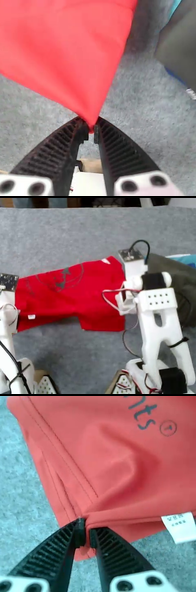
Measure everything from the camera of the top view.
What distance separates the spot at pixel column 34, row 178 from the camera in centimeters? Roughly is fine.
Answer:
8 centimeters.
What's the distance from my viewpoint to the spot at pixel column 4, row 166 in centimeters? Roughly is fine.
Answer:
26 centimeters.
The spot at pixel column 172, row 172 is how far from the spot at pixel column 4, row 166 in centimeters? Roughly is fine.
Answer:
23 centimeters.
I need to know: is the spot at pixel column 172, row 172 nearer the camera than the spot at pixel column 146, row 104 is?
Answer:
No.
